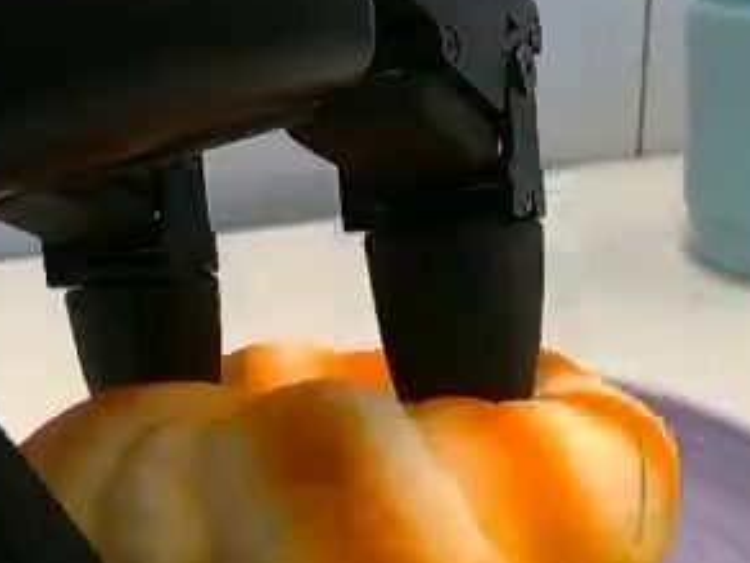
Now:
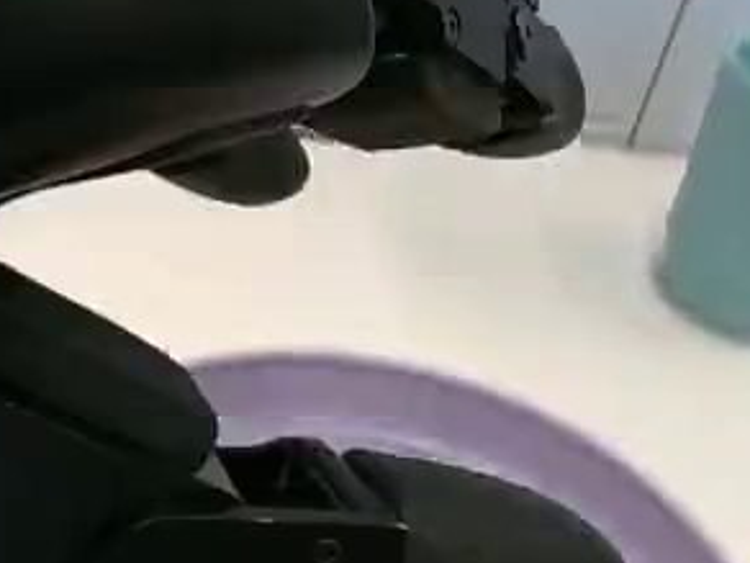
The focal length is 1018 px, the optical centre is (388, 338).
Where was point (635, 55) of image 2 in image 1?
[617, 61]
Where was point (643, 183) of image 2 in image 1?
[654, 179]
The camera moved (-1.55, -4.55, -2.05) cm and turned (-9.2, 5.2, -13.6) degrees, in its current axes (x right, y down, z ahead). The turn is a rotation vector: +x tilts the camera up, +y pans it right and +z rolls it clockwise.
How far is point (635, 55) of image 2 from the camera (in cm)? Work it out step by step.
Same point in image 1: (617, 61)
Lens distortion: small
Without the rotation = (617, 61) rotated by (9.2, -5.2, 13.6) degrees = (612, -61)
Disparity in y = -61 - 55 = -116 px
Pixels from centre = -61 - 338 = -399 px
Depth = (focal length * move down - pixels from centre * move ahead) / disparity = (1018 * (-4.55) - (-399) * (-2.05)) / (-116) = (-4631.9 - 817.95) / (-116) = -5449.85 / (-116) = 47.0 cm
